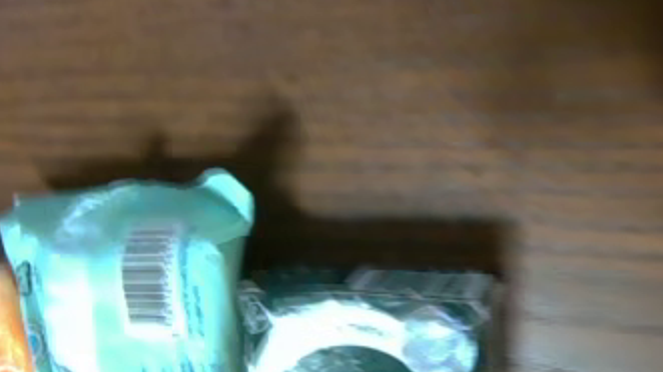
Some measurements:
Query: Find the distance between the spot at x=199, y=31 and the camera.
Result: Roughly 180 millimeters.
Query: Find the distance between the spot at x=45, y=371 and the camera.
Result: Roughly 176 millimeters.
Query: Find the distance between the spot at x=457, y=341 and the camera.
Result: Roughly 139 millimeters.
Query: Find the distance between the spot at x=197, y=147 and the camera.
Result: Roughly 186 millimeters.
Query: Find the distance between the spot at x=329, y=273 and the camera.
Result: Roughly 164 millimeters.
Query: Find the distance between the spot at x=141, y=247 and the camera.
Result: Roughly 161 millimeters.
